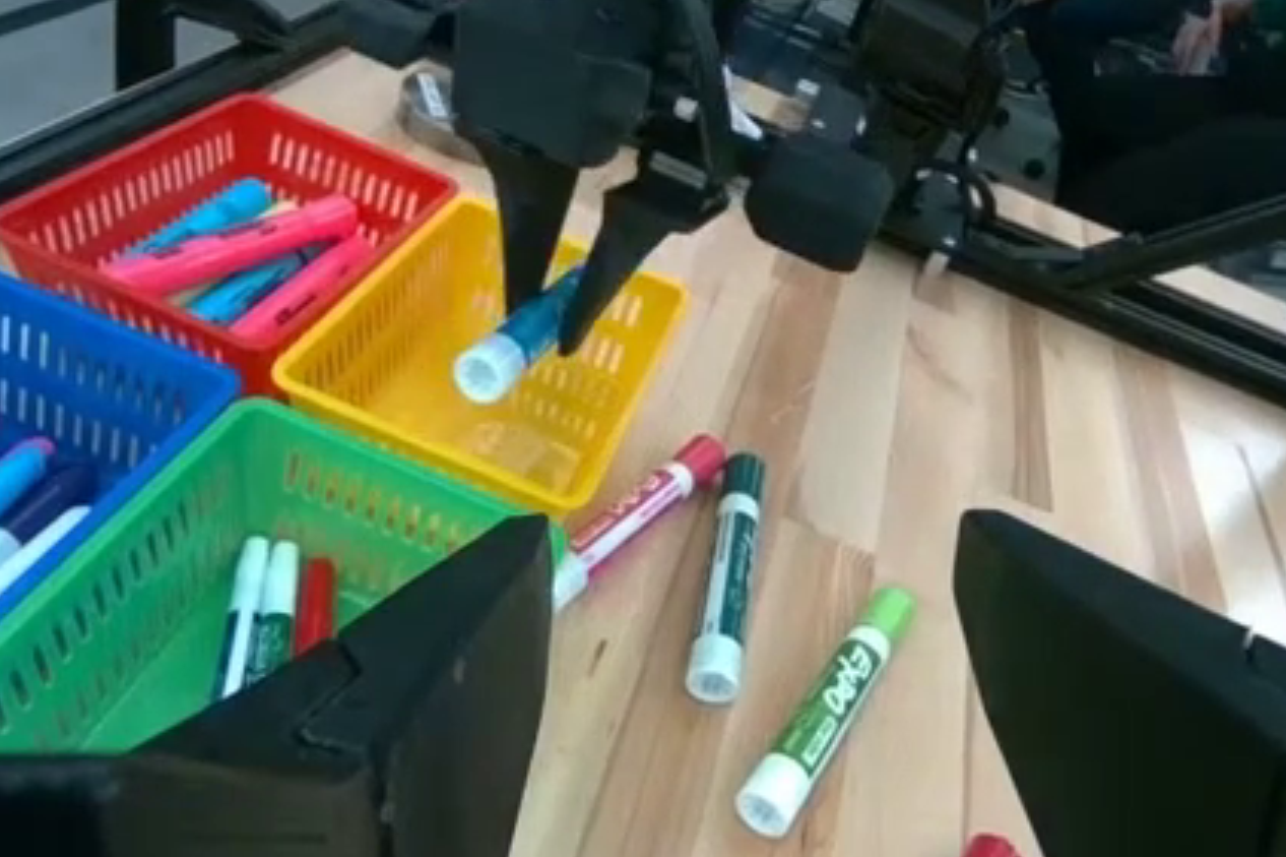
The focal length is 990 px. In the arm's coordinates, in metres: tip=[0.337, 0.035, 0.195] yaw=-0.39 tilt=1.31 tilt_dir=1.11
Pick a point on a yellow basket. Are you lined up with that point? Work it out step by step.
Yellow basket: at (528, 446)
Spot straight below the gripper: below the image
Error right in the image ≈ -0.025 m
Error up in the image ≈ 0.251 m
Image right, in the arm's axes = (cos(yaw), sin(yaw)) = (cos(-0.39), sin(-0.39)) = (0.925, -0.380)
Image up, in the arm's axes = (-sin(yaw), cos(yaw)) = (0.380, 0.925)
Move = error right × image right + error up × image up = -0.025 × (0.925, -0.380) + 0.251 × (0.380, 0.925) = (0.072, 0.242) m
Goal = tip + move = (0.337, 0.035) + (0.072, 0.242) = (0.409, 0.277) m
Length of the move = √(0.072² + 0.242²) = 0.252 m
Lined up (within 0.02 m)? 0.252 ≥ 0.02, so no
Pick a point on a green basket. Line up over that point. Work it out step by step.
Green basket: at (89, 672)
Spot straight below the gripper: below the image
Error right in the image ≈ -0.131 m
Error up in the image ≈ 0.096 m
Image right, in the arm's axes = (cos(yaw), sin(yaw)) = (cos(-0.39), sin(-0.39)) = (0.925, -0.380)
Image up, in the arm's axes = (-sin(yaw), cos(yaw)) = (0.380, 0.925)
Move = error right × image right + error up × image up = -0.131 × (0.925, -0.380) + 0.096 × (0.380, 0.925) = (-0.085, 0.139) m
Goal = tip + move = (0.337, 0.035) + (-0.085, 0.139) = (0.252, 0.174) m
Length of the move = √((-0.085)² + 0.139²) = 0.163 m
Lined up already (within 0.02 m)? 0.163 ≥ 0.02, so no
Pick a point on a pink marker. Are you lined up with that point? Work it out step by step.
Pink marker: at (196, 260)
Spot straight below the gripper: below the image
Error right in the image ≈ -0.170 m
Error up in the image ≈ 0.272 m
Image right, in the arm's axes = (cos(yaw), sin(yaw)) = (cos(-0.39), sin(-0.39)) = (0.925, -0.380)
Image up, in the arm's axes = (-sin(yaw), cos(yaw)) = (0.380, 0.925)
Move = error right × image right + error up × image up = -0.170 × (0.925, -0.380) + 0.272 × (0.380, 0.925) = (-0.054, 0.316) m
Goal = tip + move = (0.337, 0.035) + (-0.054, 0.316) = (0.283, 0.351) m
Length of the move = √((-0.054)² + 0.316²) = 0.321 m
Lined up (within 0.02 m)? 0.321 ≥ 0.02, so no
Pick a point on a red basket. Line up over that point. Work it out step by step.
Red basket: at (80, 218)
Spot straight below the gripper: below the image
Error right in the image ≈ -0.214 m
Error up in the image ≈ 0.270 m
Image right, in the arm's axes = (cos(yaw), sin(yaw)) = (cos(-0.39), sin(-0.39)) = (0.925, -0.380)
Image up, in the arm's axes = (-sin(yaw), cos(yaw)) = (0.380, 0.925)
Move = error right × image right + error up × image up = -0.214 × (0.925, -0.380) + 0.270 × (0.380, 0.925) = (-0.095, 0.331) m
Goal = tip + move = (0.337, 0.035) + (-0.095, 0.331) = (0.242, 0.366) m
Length of the move = √((-0.095)² + 0.331²) = 0.344 m
Lined up already (within 0.02 m)? 0.344 ≥ 0.02, so no
